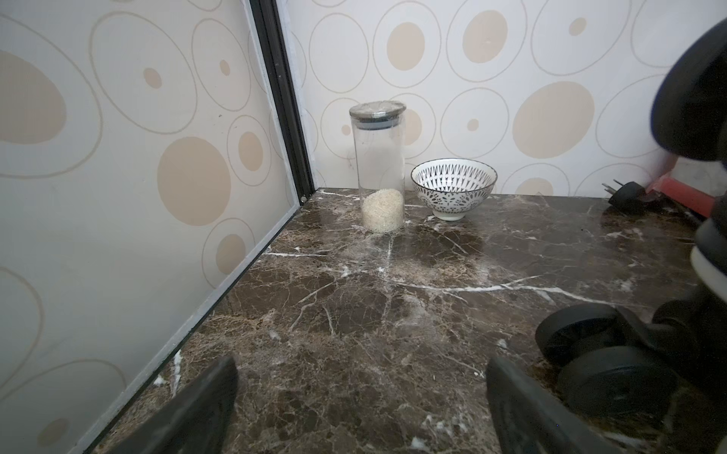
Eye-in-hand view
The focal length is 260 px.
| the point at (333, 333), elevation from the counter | 0 millimeters |
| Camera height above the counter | 208 millimeters |
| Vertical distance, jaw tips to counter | 114 millimeters |
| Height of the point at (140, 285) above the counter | 37 millimeters |
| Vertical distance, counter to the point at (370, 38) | 222 millimeters |
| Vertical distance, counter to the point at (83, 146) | 167 millimeters |
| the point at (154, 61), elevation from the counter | 221 millimeters |
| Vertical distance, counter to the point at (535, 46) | 189 millimeters |
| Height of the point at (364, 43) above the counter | 216 millimeters |
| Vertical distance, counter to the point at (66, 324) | 51 millimeters |
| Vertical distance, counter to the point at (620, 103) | 114 millimeters |
